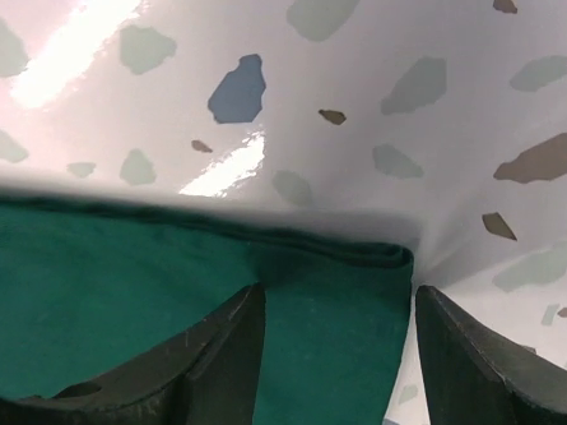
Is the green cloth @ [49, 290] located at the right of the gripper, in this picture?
No.
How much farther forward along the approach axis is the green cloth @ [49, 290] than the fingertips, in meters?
0.009
